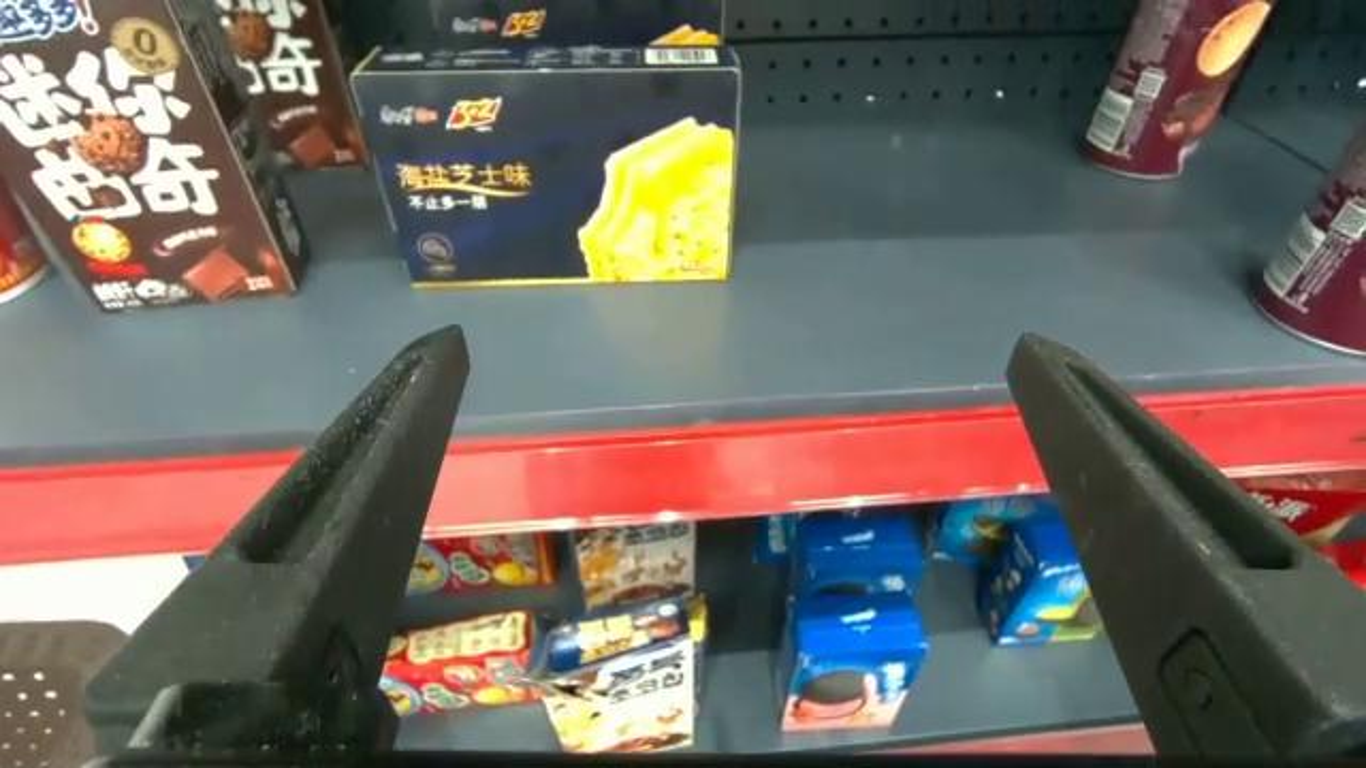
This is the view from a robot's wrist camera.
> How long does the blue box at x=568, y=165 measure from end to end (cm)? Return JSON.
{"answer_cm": 15.4}
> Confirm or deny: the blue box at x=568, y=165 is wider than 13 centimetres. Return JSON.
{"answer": false}
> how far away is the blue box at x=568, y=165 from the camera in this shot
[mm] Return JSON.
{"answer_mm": 308}
